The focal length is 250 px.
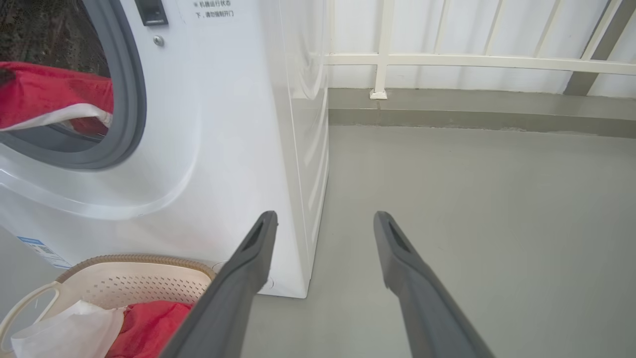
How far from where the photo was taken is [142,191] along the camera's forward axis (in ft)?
1.13

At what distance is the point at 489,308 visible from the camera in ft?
1.52

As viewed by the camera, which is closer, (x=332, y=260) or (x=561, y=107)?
(x=332, y=260)

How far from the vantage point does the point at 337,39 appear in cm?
102.3

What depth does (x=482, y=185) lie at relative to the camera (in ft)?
2.38

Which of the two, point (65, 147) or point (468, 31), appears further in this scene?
point (468, 31)

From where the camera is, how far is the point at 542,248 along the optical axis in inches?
21.75

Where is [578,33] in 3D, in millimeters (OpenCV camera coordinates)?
(1070, -676, 914)

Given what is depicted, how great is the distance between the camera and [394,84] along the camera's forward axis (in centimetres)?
116.1

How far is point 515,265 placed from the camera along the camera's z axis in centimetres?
52.6

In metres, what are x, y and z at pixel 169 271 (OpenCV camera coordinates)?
(-0.253, 0.124, 0.418)

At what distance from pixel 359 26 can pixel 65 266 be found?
1.22 metres

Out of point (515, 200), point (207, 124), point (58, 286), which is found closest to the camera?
point (207, 124)

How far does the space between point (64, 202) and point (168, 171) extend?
22.9 cm

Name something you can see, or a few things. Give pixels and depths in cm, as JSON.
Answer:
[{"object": "white railing", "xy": [472, 59], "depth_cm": 94.5}, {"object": "basket", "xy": [149, 283], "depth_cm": 44.9}]

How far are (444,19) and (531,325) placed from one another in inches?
39.64

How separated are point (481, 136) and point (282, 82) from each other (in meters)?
0.98

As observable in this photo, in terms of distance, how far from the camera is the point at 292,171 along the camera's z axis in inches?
11.55
